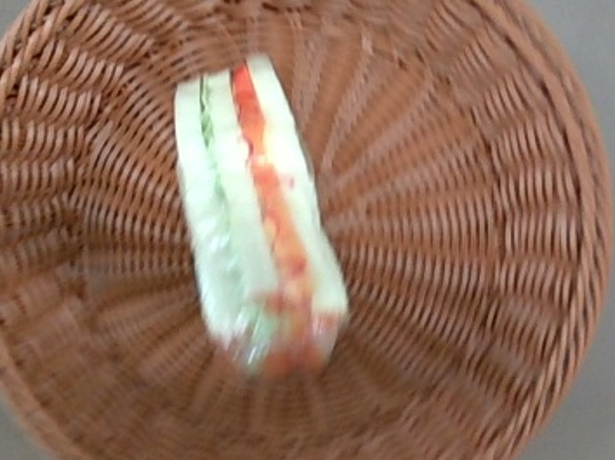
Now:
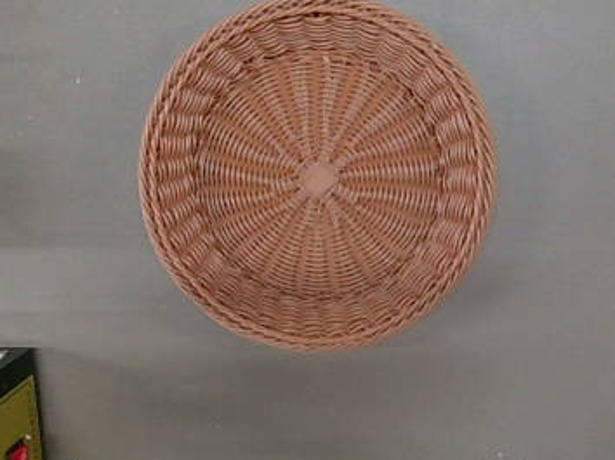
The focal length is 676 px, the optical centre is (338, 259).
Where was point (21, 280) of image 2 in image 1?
out of view
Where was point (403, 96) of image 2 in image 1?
[474, 150]
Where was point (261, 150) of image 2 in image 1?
hidden
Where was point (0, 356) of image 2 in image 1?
out of view
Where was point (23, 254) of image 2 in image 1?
out of view
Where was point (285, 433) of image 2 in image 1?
out of view
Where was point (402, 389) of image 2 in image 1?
out of view
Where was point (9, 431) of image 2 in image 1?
out of view
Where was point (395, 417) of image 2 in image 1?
out of view
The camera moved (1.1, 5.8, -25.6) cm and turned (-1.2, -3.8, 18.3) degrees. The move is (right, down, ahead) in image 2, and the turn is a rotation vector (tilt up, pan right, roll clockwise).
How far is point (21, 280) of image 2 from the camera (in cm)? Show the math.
Match in image 1: out of view, so can't triangulate
Depth by eye ≈ 63.3 cm
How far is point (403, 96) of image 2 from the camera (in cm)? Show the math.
Match in image 1: (474, 150)
Lens distortion: small
Corrected for the turn = (474, 150) rotated by (1.2, 3.8, -18.3) degrees = (477, 89)
Disparity in x = 477 − 403 = 74 px
Pixels from centre = 477 − 338 = 139 px
Depth = (focal length × move right − pixels from centre × move ahead) ÷ disparity = (676 × 1.1 − 139 × (-25.6)) ÷ 74 = (743.6 − (-3558.4)) ÷ 74 = 4302 ÷ 74 = 58.1 cm
